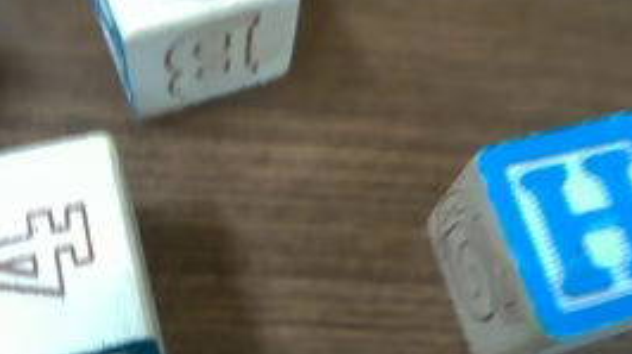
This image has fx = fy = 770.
1. Distance of the point at (416, 350) relative to the point at (440, 24) in m? Answer in JSON.
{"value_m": 0.068}
2. What distance is the point at (374, 112) from the camera at in m? Answer in JSON.
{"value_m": 0.150}
3. How far does the camera sit from the point at (450, 307) in m? Answer in JSON.
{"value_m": 0.136}
